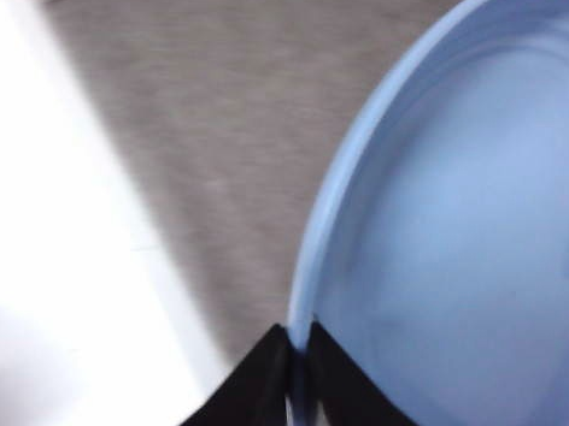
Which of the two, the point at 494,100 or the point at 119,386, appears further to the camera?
the point at 119,386

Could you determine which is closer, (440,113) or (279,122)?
(440,113)

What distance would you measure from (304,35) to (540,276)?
15.7 centimetres

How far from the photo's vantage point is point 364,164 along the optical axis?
0.143 meters

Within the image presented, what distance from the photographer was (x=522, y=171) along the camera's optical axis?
0.173 metres

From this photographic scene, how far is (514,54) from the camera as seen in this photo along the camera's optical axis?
0.160m

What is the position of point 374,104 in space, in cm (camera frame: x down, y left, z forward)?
(-2.6, -2.1, 12.9)

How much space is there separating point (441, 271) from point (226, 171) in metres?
0.122

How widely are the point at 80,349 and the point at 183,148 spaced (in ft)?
0.330

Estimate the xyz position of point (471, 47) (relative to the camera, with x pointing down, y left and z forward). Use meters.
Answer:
(-0.046, -0.052, 0.150)

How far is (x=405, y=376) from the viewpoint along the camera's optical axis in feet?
0.533

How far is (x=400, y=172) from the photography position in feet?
0.512

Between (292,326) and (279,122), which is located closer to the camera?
(292,326)

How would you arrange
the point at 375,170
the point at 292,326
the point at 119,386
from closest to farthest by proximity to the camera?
the point at 292,326 → the point at 375,170 → the point at 119,386

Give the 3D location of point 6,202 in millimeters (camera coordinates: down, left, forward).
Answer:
(-5, 124, 246)

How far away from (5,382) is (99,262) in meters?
0.063

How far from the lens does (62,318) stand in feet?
0.795

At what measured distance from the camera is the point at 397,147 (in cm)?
15.2

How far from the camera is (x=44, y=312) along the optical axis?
242 mm

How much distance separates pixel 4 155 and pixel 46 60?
4.8 cm

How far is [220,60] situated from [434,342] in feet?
0.544

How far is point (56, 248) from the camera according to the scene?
24.5 centimetres

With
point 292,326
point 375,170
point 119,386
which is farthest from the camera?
point 119,386
